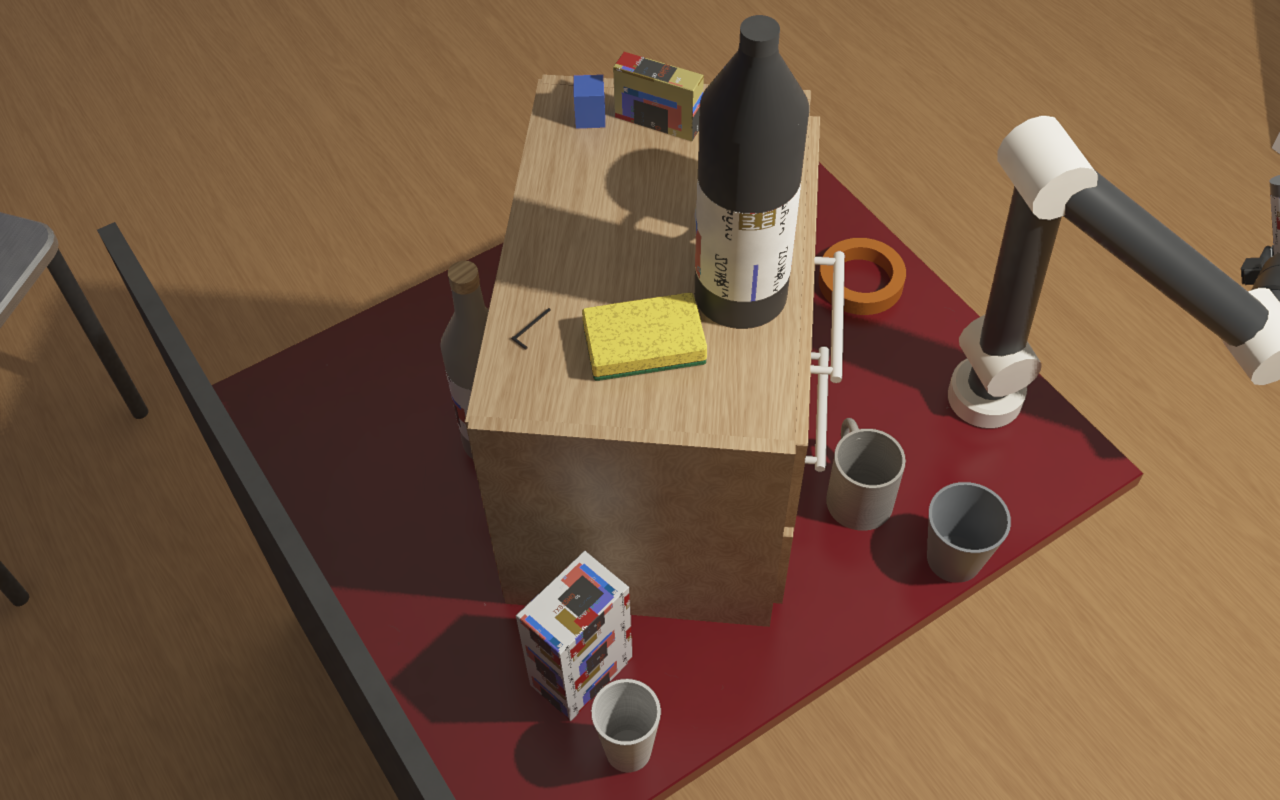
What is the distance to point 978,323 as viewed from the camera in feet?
4.987

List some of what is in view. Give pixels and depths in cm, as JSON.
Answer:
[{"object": "bottle", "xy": [749, 181], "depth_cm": 107.9}, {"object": "box", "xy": [576, 634], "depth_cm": 125.6}]

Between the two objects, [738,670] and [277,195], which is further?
[277,195]

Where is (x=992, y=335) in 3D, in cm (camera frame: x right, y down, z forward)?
(38.8, -7.1, 147.2)

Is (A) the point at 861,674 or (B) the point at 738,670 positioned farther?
(A) the point at 861,674

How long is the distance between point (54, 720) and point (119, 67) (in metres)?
1.488

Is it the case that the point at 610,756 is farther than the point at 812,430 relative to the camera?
No

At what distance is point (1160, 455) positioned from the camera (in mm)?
2278

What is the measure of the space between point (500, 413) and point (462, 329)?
0.224 meters

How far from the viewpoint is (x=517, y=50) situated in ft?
9.492

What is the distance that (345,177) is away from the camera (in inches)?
105.62

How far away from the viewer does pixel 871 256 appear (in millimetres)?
1723

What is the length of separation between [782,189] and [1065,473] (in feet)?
2.088

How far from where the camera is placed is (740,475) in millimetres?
1194

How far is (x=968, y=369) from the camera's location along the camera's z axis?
158.7 cm

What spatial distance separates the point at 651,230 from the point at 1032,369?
1.616 feet

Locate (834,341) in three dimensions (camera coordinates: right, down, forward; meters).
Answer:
(0.194, -0.058, 1.333)

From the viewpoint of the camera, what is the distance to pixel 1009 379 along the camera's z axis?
1.509 m
